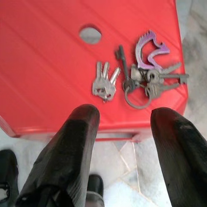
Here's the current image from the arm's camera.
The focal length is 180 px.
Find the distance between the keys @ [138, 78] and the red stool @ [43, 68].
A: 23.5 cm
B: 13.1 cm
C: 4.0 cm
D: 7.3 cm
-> B
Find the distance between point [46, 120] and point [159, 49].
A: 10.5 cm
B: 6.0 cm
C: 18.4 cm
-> C
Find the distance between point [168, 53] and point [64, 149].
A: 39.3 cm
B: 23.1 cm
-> B
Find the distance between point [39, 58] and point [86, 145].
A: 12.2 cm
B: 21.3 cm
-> B
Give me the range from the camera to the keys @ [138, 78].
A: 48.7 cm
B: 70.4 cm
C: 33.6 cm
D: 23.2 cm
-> D
